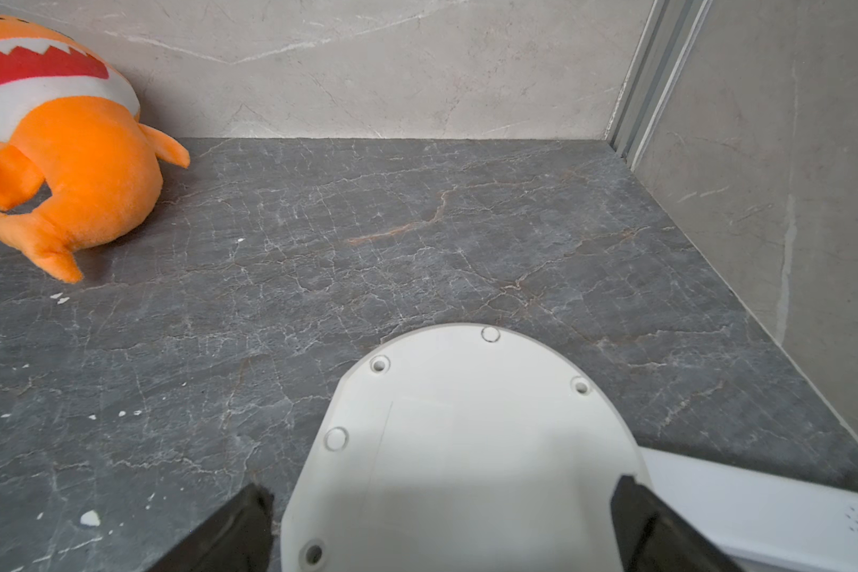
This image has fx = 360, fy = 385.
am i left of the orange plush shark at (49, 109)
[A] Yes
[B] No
[B]
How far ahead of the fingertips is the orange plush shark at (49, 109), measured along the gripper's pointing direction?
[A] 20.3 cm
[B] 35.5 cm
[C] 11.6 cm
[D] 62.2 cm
[A]
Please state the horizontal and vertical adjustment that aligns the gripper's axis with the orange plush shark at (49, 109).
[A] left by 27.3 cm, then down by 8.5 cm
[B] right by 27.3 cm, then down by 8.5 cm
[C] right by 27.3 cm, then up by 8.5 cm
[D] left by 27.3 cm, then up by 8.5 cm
[D]
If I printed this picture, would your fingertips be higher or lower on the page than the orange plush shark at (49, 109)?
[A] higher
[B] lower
[B]
